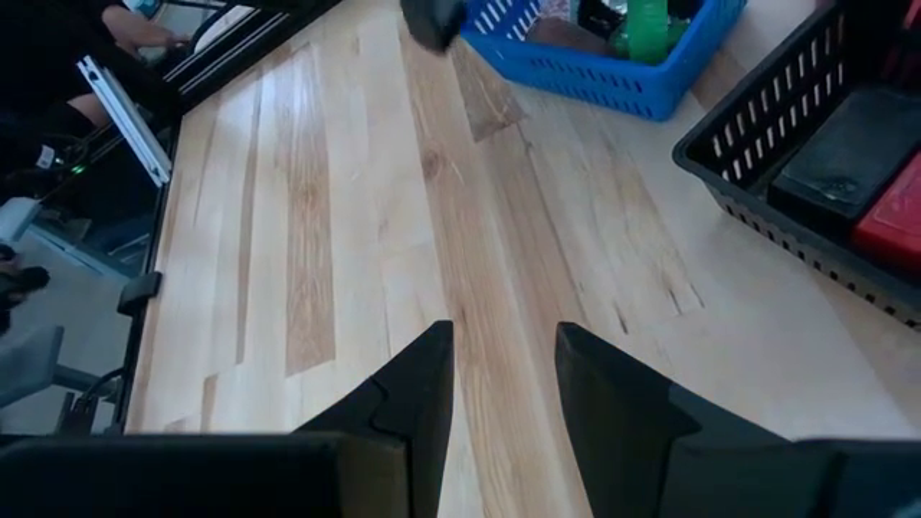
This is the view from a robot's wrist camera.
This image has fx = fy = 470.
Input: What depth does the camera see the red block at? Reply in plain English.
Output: It's 7.0 inches away.
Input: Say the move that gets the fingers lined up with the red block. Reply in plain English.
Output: Move 6.0 inches right and 0.1 inches up.
